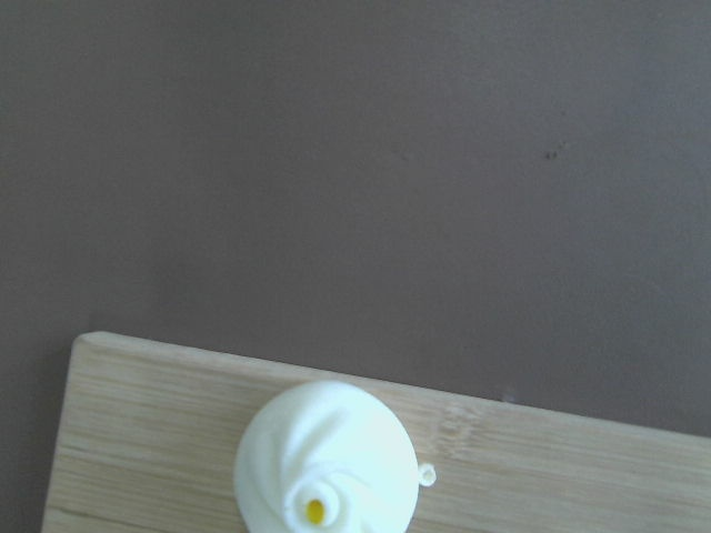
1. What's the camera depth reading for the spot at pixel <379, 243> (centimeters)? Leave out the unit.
20.2
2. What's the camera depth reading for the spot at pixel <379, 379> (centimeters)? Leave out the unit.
20.0
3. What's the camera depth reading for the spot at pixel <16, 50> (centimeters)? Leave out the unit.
21.4
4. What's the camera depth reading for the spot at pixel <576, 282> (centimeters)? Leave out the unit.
19.6
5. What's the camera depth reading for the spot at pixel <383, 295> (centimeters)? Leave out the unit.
20.1
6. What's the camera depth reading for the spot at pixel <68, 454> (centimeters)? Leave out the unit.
19.0
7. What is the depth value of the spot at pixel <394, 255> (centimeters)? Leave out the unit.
20.1
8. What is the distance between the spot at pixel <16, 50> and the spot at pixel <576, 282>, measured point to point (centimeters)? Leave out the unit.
24.7
